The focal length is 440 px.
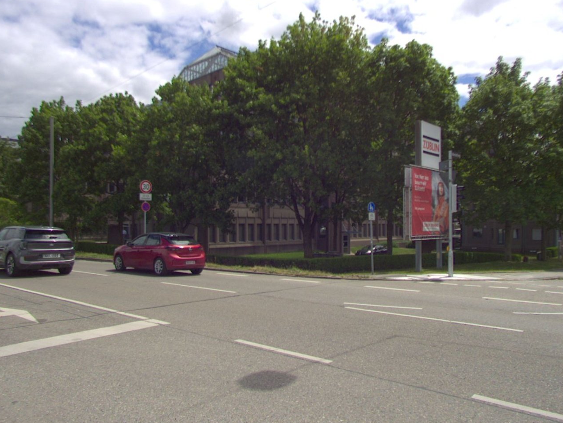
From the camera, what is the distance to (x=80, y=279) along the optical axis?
13.6m

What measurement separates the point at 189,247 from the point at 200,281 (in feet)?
4.37

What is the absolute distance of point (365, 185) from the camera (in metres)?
24.1

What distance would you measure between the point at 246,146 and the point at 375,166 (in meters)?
8.26

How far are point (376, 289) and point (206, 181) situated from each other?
17.9 meters

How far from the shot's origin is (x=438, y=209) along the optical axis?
21.3 metres

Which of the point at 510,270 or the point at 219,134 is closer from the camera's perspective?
the point at 510,270

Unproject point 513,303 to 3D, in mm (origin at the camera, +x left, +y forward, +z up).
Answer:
(-4765, 9131, -1833)

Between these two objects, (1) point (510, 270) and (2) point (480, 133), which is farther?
(2) point (480, 133)

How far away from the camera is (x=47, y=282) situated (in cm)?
1244

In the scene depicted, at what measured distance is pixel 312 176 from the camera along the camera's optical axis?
23.9 m

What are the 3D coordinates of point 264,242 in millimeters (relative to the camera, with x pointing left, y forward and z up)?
(1741, 44390, -3102)

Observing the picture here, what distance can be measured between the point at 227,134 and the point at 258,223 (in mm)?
14047

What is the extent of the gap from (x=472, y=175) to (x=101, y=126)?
25.4 meters

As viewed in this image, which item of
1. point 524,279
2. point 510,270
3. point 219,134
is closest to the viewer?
point 524,279

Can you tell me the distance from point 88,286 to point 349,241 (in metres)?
41.6

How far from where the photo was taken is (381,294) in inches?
412

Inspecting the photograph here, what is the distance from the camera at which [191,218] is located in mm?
28374

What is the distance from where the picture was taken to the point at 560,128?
88.5 ft

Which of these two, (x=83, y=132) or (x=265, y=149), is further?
(x=83, y=132)

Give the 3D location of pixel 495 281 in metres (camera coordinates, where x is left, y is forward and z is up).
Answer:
(-6.99, 14.49, -2.23)

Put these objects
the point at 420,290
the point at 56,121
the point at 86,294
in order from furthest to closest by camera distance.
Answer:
the point at 56,121 → the point at 420,290 → the point at 86,294

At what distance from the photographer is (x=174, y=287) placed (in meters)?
11.6
